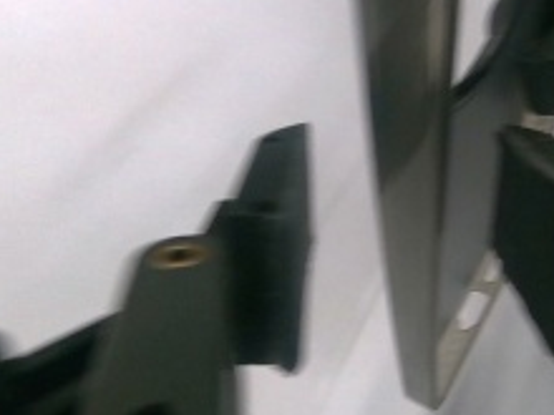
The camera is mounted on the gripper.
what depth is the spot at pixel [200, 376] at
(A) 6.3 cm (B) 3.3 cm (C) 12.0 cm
(A) 6.3 cm
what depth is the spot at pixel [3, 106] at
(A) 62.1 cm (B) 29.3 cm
(B) 29.3 cm
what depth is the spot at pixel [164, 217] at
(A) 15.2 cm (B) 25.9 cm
(B) 25.9 cm
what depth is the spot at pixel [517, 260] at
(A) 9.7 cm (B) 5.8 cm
(A) 9.7 cm
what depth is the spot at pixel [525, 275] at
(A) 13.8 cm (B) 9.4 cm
(B) 9.4 cm
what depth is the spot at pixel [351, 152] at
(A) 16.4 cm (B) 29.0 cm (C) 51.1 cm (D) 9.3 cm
(B) 29.0 cm
